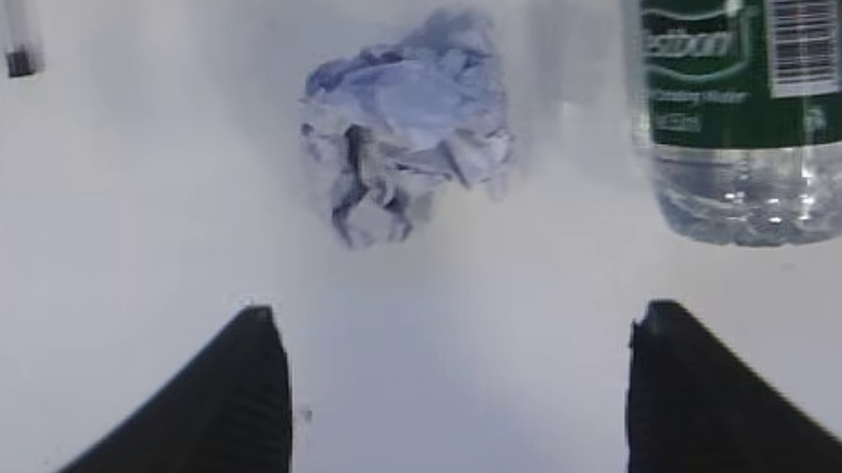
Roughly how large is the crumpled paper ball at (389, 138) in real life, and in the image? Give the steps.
Actual size ≈ 6.9 cm
Opposite edges: (308, 177), (505, 85)
Size in the image = √((505 - 308)² + (177 - 85)²) = 217 px
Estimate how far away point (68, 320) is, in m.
0.325
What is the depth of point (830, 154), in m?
0.246
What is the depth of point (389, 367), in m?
0.320
